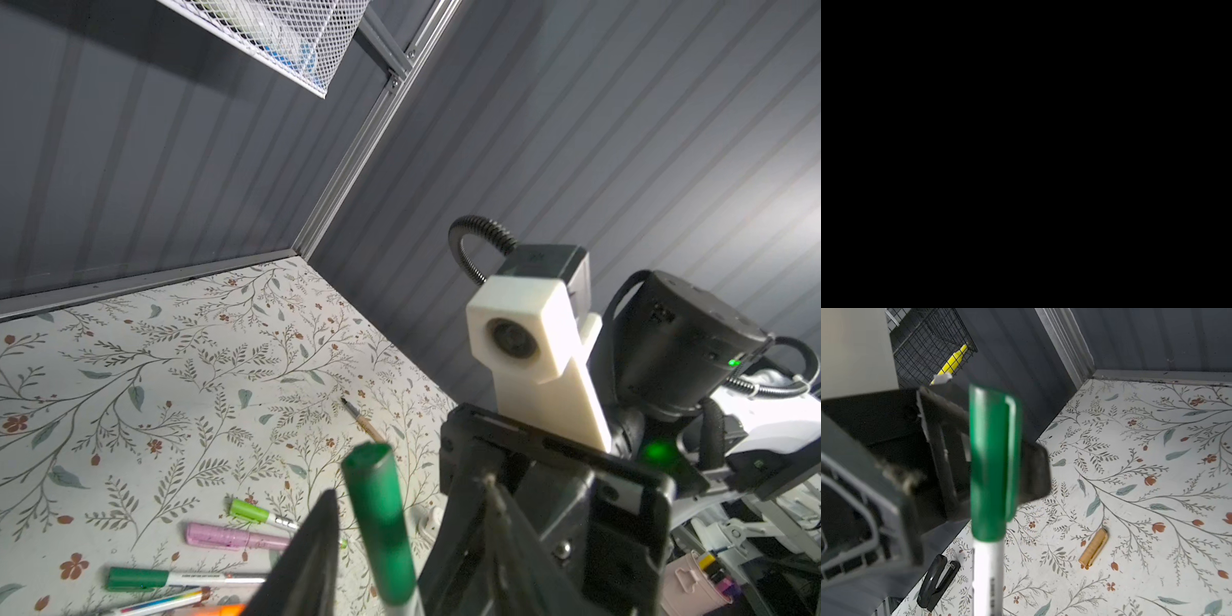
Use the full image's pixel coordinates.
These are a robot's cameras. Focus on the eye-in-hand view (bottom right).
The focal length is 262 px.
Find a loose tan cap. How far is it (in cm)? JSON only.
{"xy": [1094, 549], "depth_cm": 37.7}
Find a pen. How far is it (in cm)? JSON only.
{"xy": [985, 575], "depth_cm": 7.6}
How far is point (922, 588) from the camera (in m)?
0.532
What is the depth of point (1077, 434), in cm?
54.7
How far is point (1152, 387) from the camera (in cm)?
48.7
